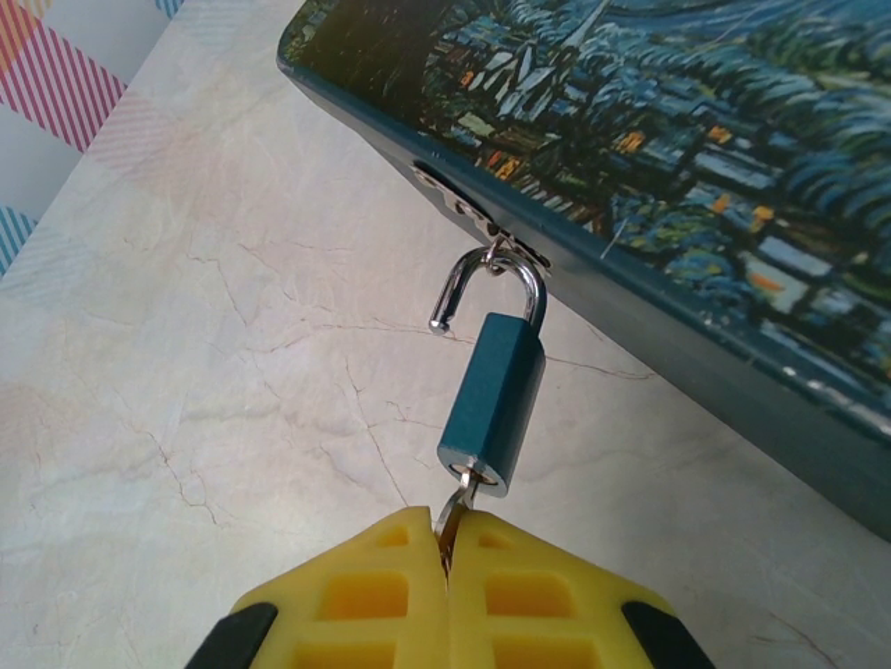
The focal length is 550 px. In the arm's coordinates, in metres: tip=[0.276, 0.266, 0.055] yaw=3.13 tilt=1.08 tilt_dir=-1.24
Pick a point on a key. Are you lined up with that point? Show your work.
Key: pixel (458, 509)
Going straight down, the gripper lands at: (552, 570)
Error right in the image ≈ 0.004 m
Error up in the image ≈ 0.005 m
Image right, in the arm's axes = (cos(yaw), sin(yaw)) = (cos(3.13), sin(3.13)) = (-1.000, 0.012)
Image up, in the arm's axes = (-sin(yaw), cos(yaw)) = (-0.012, -1.000)
Move = error right · image right + error up · image up = 0.004 · (-1.000, 0.012) + 0.005 · (-0.012, -1.000) = (-0.004, -0.005) m
Goal = tip + move = (0.276, 0.266) + (-0.004, -0.005) = (0.272, 0.261) m
Distance to move = √((-0.004)² + (-0.005)²) = 0.006 m
Lined up (within 0.02 m)? 0.006 < 0.02, so yes
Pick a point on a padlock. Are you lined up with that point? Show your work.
Padlock: pixel (492, 406)
Going straight down, the gripper lands at: (552, 570)
Error right in the image ≈ 0.014 m (as if seen from straight overhead; perspective puts the point's pixel left of the landing spot)
Error up in the image ≈ 0.019 m
Image right, in the arm's axes = (cos(yaw), sin(yaw)) = (cos(3.13), sin(3.13)) = (-1.000, 0.012)
Image up, in the arm's axes = (-sin(yaw), cos(yaw)) = (-0.012, -1.000)
Move = error right · image right + error up · image up = 0.014 · (-1.000, 0.012) + 0.019 · (-0.012, -1.000) = (-0.014, -0.019) m
Goal = tip + move = (0.276, 0.266) + (-0.014, -0.019) = (0.262, 0.247) m
Distance to move = √((-0.014)² + (-0.019)²) = 0.024 m
Lined up (within 0.02 m)? 0.024 ≥ 0.02, so no
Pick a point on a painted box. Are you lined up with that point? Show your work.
Painted box: pixel (724, 154)
Going straight down, the gripper lands at: (552, 570)
Error right in the image ≈ 0.056 m
Error up in the image ≈ 0.034 m
Image right, in the arm's axes = (cos(yaw), sin(yaw)) = (cos(3.13), sin(3.13)) = (-1.000, 0.012)
Image up, in the arm's axes = (-sin(yaw), cos(yaw)) = (-0.012, -1.000)
Move = error right · image right + error up · image up = 0.056 · (-1.000, 0.012) + 0.034 · (-0.012, -1.000) = (-0.056, -0.033) m
Goal = tip + move = (0.276, 0.266) + (-0.056, -0.033) = (0.220, 0.233) m
Distance to move = √((-0.056)² + (-0.033)²) = 0.065 m
Lined up (within 0.02 m)? 0.065 ≥ 0.02, so no
